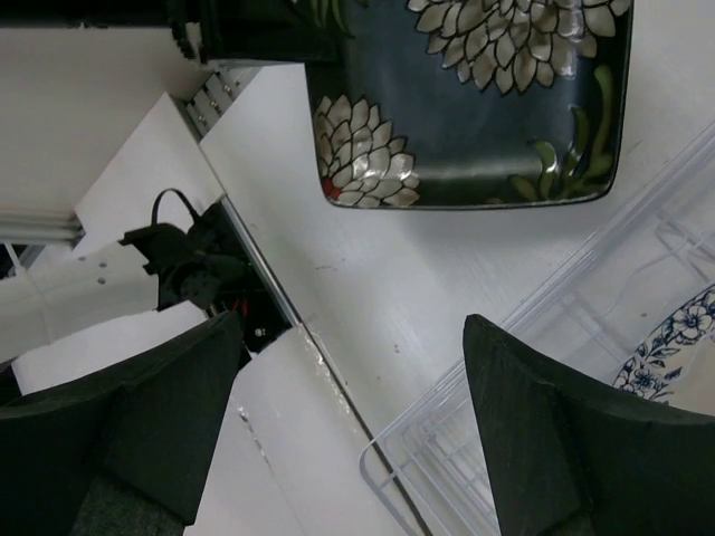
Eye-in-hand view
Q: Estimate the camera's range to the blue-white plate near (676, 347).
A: around 347 millimetres
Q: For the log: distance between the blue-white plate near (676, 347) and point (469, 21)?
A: around 295 millimetres
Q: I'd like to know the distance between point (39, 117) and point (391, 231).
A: around 485 millimetres
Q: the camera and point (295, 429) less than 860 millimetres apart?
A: yes
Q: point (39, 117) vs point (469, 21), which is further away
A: point (39, 117)
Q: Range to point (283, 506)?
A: around 540 millimetres
